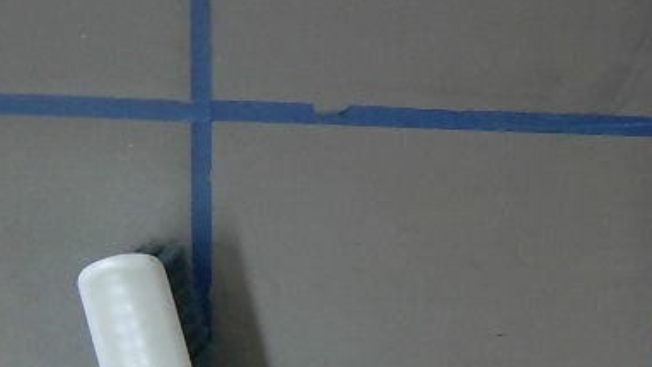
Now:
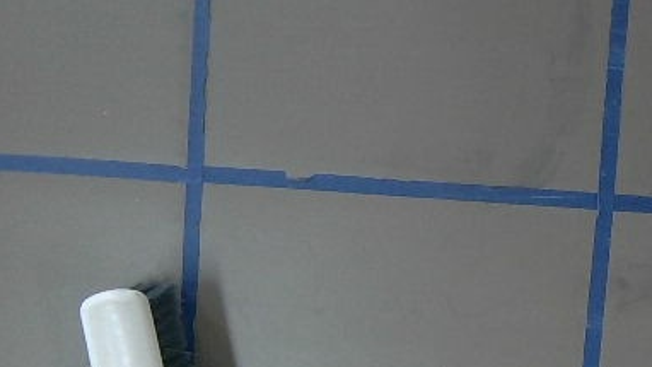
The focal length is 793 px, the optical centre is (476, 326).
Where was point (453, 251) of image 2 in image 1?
[515, 193]
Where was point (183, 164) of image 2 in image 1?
[186, 99]
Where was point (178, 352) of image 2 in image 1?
[195, 328]
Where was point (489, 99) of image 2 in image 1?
[552, 11]
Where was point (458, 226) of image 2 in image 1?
[520, 162]
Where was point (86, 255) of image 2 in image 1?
[68, 215]
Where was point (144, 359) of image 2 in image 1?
[164, 338]
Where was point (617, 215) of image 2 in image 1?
out of view
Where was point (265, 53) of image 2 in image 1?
out of view
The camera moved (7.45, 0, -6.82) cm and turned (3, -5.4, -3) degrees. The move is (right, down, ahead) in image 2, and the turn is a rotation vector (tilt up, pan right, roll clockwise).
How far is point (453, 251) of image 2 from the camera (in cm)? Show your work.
Same point in image 1: (515, 193)
Lens distortion: small
Corrected for the turn = (515, 193) rotated by (-3, 5.4, 3) degrees = (596, 238)
Shift in x = 596 − 453 = 143 px
Pixels from centre = 596 − 476 = 120 px
Depth = (focal length × move right − pixels from centre × move ahead) ÷ shift = (793 × 7.45 − 120 × (-6.82)) ÷ 143 = (5907.85 − (-818.4)) ÷ 143 = 6726.25 ÷ 143 = 47.0 cm
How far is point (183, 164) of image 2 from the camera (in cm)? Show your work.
Same point in image 1: (186, 99)
Lens distortion: small
Corrected for the turn = (186, 99) rotated by (-3, 5.4, 3) degrees = (282, 137)
Shift in x = 282 − 183 = 99 px
Pixels from centre = 282 − 476 = -194 px
Depth = (focal length × move right − pixels from centre × move ahead) ÷ shift = (793 × 7.45 − (-194) × (-6.82)) ÷ 99 = (5907.85 − 1323.08) ÷ 99 = 4584.77 ÷ 99 = 46.3 cm
